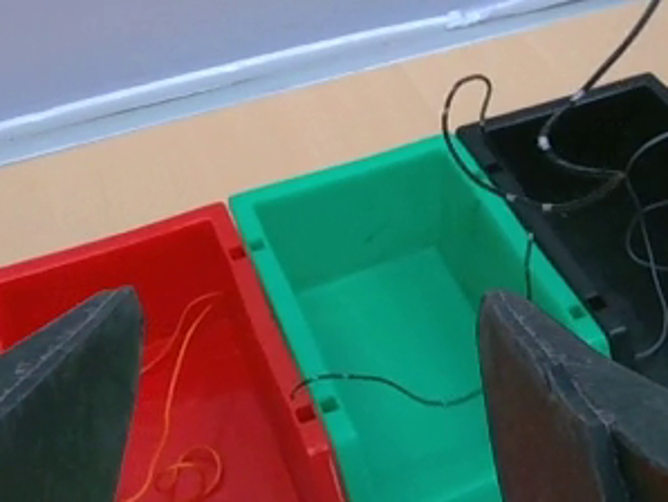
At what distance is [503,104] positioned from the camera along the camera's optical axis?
1.877 feet

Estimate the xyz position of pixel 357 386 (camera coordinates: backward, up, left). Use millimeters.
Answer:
(-434, -66, -12)

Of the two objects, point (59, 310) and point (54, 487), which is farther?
point (59, 310)

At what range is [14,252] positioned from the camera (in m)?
0.500

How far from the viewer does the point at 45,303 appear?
394mm

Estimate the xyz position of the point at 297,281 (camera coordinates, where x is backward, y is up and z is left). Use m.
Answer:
(-0.462, -0.015, 0.019)

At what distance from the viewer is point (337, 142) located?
552 millimetres

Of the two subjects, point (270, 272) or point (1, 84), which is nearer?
point (270, 272)

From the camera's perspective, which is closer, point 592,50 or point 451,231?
point 451,231

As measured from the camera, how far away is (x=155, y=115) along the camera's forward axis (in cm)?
59.1

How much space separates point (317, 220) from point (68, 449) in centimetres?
32.4

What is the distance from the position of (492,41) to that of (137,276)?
13.14 inches

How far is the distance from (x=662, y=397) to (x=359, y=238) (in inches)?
14.34

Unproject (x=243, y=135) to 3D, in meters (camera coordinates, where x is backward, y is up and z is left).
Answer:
(-0.559, 0.074, 0.058)

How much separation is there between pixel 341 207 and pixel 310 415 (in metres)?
0.125

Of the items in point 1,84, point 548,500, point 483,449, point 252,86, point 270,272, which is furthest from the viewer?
point 252,86

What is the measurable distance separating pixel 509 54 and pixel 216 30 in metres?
0.204

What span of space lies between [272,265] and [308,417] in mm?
74

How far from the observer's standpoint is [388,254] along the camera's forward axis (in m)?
0.478

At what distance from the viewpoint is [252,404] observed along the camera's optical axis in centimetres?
42.6

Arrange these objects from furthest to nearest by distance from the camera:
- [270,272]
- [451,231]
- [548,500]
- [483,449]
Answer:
1. [451,231]
2. [483,449]
3. [270,272]
4. [548,500]

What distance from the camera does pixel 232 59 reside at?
610 millimetres

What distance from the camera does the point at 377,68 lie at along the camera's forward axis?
23.65 inches
